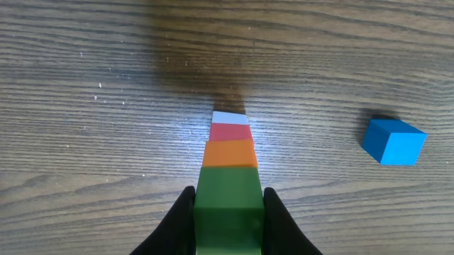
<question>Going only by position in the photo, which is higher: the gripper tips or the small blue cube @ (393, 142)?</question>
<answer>The small blue cube @ (393, 142) is higher in the photo.</answer>
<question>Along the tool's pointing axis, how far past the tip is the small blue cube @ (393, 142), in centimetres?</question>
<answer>Around 6.7 cm to go.</answer>
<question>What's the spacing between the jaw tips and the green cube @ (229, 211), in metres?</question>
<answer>0.018 m away.</answer>
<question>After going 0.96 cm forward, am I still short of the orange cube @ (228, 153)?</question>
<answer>Yes</answer>
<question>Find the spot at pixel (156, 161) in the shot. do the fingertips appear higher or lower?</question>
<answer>In the shot, the fingertips appear lower than the spot at pixel (156, 161).</answer>
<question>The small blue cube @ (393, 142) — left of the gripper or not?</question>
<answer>No</answer>
